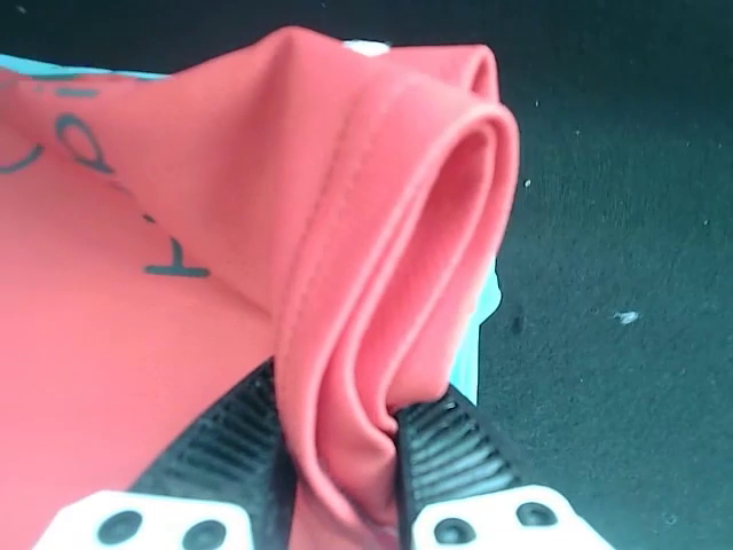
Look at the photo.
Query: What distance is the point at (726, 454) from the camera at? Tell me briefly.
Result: I'd estimate 8.5 inches.
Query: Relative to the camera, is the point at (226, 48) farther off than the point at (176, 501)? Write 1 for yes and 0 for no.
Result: 1
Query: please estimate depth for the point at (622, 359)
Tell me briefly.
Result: Maybe 8.4 inches.
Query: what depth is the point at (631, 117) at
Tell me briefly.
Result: It's roughly 8.8 inches from the lens.
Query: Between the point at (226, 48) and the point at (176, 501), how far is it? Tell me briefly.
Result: It comes to 6.3 inches.
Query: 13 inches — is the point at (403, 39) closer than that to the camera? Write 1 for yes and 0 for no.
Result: 1
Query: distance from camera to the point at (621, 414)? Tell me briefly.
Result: The camera is 8.3 inches from the point at (621, 414).
